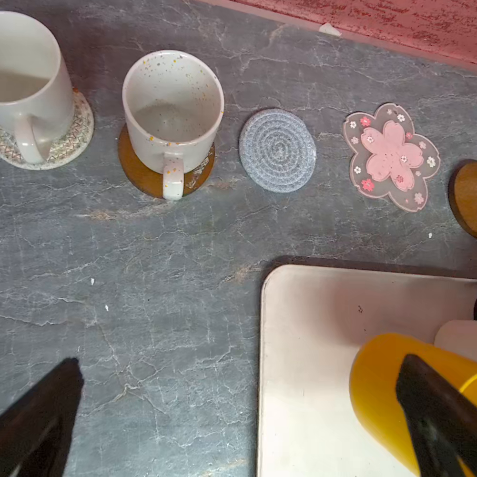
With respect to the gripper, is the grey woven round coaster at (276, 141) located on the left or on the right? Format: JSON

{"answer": "right"}

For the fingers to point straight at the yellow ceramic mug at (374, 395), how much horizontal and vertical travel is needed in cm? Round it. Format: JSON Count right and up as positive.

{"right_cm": 10, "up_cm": -15}

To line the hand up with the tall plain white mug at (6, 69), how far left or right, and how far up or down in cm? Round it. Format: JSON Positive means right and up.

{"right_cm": -22, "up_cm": 5}

